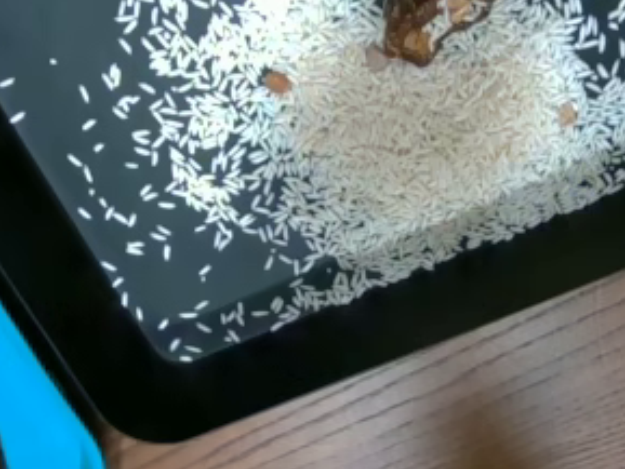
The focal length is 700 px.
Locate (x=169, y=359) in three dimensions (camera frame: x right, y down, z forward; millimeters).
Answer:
(-60, 53, 305)

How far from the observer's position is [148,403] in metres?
0.287

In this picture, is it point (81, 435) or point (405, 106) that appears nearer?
point (405, 106)

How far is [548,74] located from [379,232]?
8.7cm

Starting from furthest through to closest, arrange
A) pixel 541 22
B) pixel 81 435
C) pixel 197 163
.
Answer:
pixel 81 435 > pixel 197 163 > pixel 541 22

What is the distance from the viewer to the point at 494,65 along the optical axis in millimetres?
251

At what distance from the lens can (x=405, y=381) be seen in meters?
0.307

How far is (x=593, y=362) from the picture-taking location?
299 mm

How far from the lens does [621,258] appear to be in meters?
0.249

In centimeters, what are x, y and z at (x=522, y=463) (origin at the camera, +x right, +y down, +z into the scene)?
(9.6, 10.4, 32.1)

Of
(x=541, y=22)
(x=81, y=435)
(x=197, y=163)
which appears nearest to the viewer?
(x=541, y=22)

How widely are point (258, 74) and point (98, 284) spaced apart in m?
0.109

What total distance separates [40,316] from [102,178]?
0.186 feet

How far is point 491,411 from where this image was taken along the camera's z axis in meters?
0.311

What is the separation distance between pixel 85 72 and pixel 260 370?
134 mm

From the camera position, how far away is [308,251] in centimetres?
28.3

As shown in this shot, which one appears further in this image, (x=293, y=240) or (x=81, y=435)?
(x=81, y=435)

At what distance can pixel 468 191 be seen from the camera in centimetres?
27.0

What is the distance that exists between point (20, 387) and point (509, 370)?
0.213m

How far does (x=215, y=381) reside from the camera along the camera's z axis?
29.6cm

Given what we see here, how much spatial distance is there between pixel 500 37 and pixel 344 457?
19.5 centimetres

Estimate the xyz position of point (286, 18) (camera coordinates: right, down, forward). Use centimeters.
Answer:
(-0.9, -7.7, 24.8)

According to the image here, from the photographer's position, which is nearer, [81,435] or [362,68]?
[362,68]
